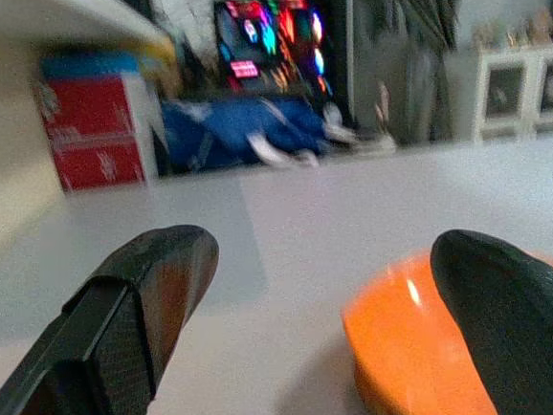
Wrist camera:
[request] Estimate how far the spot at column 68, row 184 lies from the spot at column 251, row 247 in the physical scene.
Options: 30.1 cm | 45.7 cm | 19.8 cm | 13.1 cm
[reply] 45.7 cm
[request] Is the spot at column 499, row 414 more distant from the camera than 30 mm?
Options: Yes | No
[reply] Yes
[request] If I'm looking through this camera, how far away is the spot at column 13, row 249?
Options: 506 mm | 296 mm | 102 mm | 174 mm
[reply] 506 mm
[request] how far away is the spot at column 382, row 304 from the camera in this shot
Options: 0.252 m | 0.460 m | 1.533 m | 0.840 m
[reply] 0.252 m
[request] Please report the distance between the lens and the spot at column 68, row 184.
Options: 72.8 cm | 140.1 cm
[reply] 72.8 cm
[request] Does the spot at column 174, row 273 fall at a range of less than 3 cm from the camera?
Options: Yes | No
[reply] No
